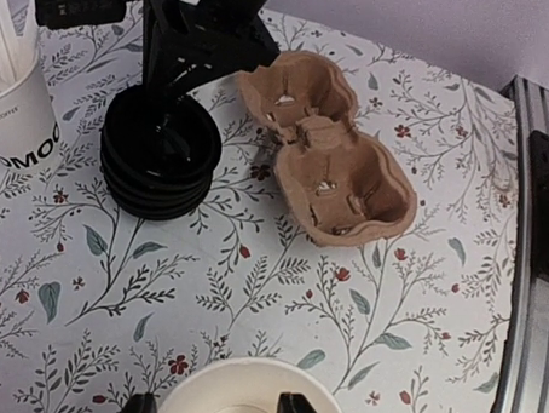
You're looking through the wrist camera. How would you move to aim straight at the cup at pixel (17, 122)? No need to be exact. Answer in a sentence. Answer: You'd go 16 cm left and 1 cm up.
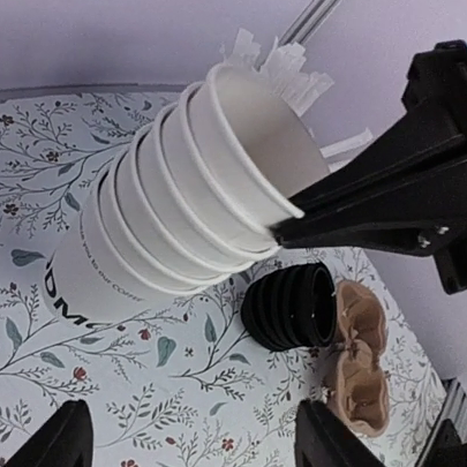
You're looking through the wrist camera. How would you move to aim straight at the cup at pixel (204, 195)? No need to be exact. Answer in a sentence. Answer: You'd go 0 cm right and 3 cm up.
